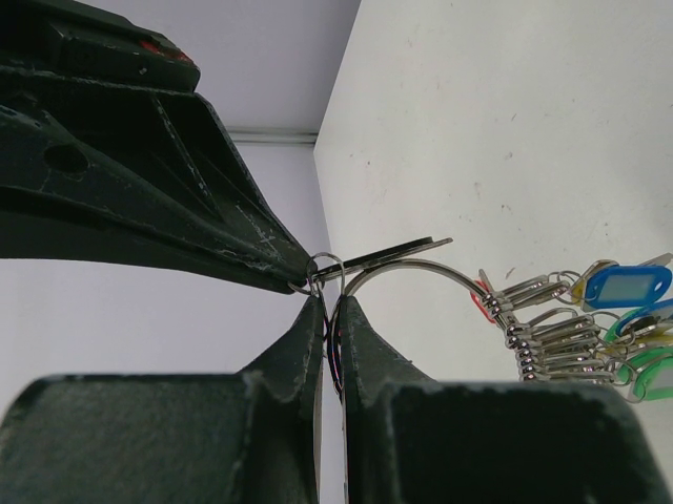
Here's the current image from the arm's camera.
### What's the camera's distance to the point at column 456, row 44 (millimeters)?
396mm

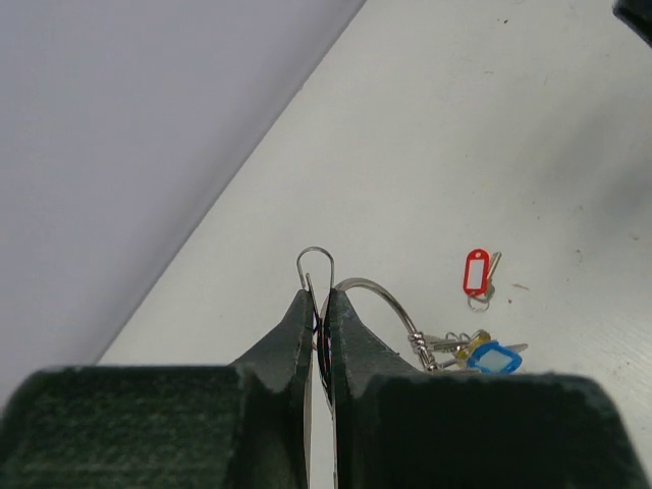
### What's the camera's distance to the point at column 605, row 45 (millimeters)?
405mm

